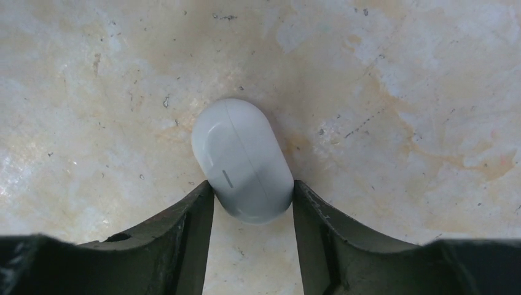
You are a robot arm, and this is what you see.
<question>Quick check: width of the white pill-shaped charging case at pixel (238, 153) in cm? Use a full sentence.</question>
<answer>For the white pill-shaped charging case at pixel (238, 153), the width is 3.9 cm.</answer>
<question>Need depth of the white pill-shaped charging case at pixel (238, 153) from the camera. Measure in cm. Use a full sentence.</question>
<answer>The distance between the lens and the white pill-shaped charging case at pixel (238, 153) is 12.7 cm.</answer>
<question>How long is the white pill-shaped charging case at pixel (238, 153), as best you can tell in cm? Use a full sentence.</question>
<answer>Taking its longest dimension, the white pill-shaped charging case at pixel (238, 153) measures about 6.5 cm.</answer>
